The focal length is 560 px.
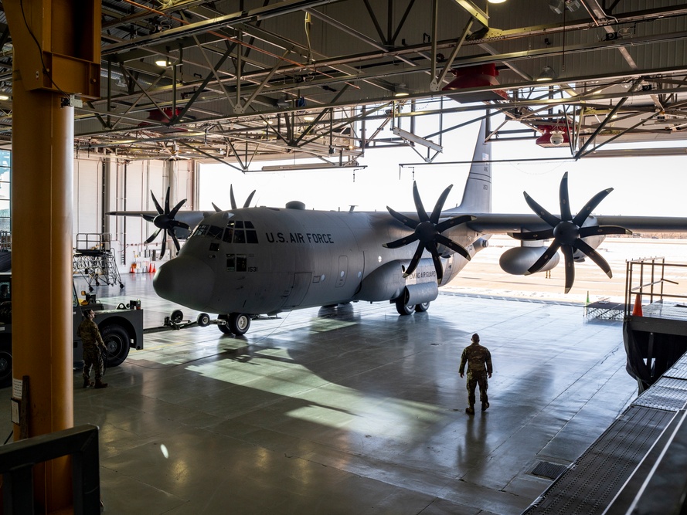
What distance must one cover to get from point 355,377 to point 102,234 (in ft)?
84.0

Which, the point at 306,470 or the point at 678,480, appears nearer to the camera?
the point at 678,480

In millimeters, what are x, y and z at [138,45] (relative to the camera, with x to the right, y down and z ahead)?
(-4029, -4164, 10895)

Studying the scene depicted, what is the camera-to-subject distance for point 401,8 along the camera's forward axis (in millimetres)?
13607

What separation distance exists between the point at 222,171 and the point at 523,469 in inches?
1479

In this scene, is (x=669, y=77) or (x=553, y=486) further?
(x=669, y=77)

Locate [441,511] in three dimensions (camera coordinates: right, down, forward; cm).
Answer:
(120, 310, 684)

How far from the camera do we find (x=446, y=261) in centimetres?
2282

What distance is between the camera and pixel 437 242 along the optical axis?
17.7 metres

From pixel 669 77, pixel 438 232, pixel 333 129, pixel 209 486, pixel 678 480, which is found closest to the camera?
pixel 678 480

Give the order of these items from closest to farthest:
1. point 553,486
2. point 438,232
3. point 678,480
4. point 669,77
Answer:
point 678,480
point 553,486
point 669,77
point 438,232

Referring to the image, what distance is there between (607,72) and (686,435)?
38.2ft

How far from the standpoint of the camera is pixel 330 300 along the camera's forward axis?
62.5ft

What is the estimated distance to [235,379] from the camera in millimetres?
12782

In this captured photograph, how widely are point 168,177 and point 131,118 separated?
76.2 ft

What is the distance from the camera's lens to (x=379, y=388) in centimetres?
1233

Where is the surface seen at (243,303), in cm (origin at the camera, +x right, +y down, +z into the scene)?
(-284, 130, 1585)

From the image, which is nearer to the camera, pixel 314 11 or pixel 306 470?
pixel 306 470

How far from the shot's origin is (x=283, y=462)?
8.22 metres

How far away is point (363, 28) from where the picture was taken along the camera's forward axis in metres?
13.9

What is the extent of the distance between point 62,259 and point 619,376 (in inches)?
494

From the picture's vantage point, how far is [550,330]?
19845 millimetres

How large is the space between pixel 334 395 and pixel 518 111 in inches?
474
